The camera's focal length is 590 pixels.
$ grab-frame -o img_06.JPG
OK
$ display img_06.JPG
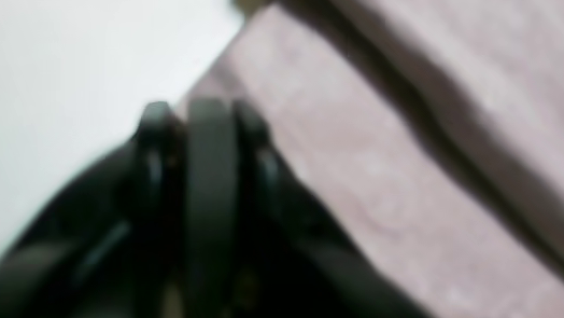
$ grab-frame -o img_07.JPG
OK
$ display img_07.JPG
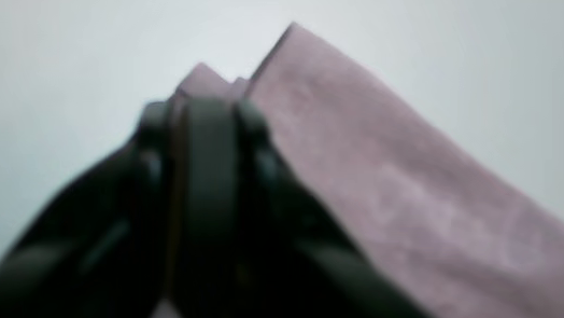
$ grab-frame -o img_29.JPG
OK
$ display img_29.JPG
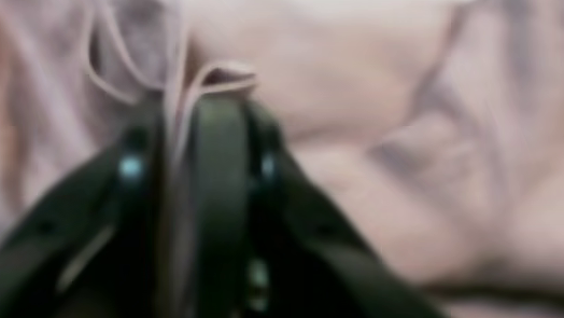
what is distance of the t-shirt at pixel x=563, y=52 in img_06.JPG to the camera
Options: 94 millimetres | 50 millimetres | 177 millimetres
177 millimetres
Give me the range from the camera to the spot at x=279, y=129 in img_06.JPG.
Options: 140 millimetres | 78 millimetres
140 millimetres
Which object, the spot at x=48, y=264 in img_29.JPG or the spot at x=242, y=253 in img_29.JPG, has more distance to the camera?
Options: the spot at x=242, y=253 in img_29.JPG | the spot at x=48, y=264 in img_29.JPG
the spot at x=242, y=253 in img_29.JPG
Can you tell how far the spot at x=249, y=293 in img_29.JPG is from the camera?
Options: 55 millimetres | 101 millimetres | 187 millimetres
101 millimetres
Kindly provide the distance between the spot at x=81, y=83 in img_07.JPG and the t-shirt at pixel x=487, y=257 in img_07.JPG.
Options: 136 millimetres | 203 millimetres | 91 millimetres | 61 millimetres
136 millimetres
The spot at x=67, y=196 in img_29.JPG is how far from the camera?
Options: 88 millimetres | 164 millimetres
88 millimetres
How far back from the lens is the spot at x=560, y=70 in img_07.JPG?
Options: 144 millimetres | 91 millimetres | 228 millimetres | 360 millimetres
228 millimetres
